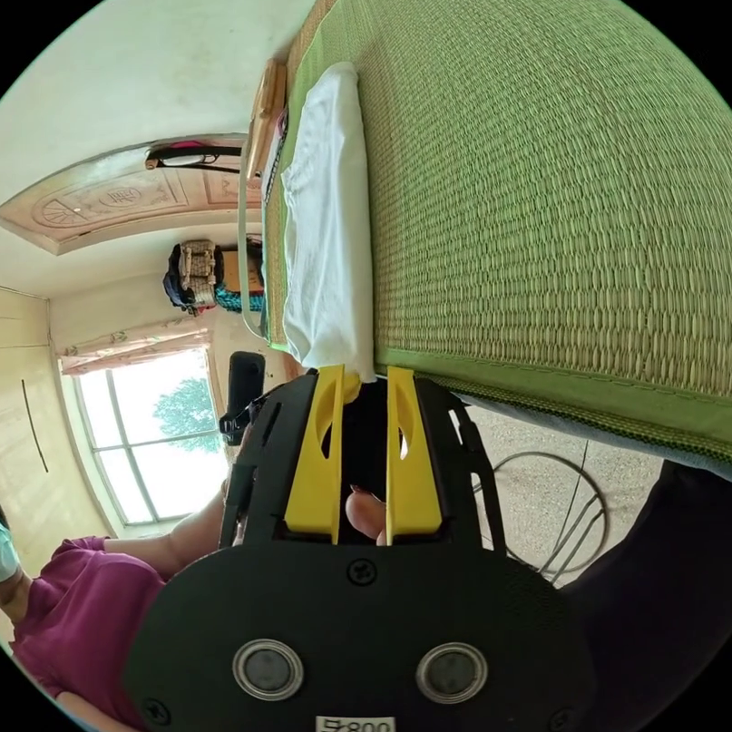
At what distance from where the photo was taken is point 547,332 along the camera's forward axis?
0.091 meters

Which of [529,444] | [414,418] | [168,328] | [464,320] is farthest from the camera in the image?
[168,328]

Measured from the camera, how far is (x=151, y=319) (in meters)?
2.147

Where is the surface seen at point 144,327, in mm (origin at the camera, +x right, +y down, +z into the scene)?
(-2387, -439, 2117)

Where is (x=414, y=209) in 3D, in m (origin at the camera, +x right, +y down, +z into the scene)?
(0.034, -0.109, 0.158)

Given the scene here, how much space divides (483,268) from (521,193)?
0.043 metres

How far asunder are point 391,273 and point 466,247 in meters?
0.073

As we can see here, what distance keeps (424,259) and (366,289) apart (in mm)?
64

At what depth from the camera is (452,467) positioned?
73mm

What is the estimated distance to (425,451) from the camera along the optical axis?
78 mm

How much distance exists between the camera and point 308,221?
1.038ft

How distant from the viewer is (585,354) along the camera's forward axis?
7.8 centimetres

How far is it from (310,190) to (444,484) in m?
0.376

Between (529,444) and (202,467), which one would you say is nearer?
(529,444)

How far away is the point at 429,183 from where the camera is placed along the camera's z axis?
0.141 m

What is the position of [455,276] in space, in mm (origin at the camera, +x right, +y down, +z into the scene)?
(51, -51, 135)

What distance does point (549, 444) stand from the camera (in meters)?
0.537

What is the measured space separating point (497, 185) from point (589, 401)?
0.110 m

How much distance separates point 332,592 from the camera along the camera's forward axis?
0.039 metres

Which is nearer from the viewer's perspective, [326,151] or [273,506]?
[273,506]

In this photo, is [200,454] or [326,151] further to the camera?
[200,454]

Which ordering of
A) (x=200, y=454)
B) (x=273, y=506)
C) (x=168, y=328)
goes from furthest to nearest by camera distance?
(x=200, y=454) > (x=168, y=328) > (x=273, y=506)

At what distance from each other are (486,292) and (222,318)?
9.500ft
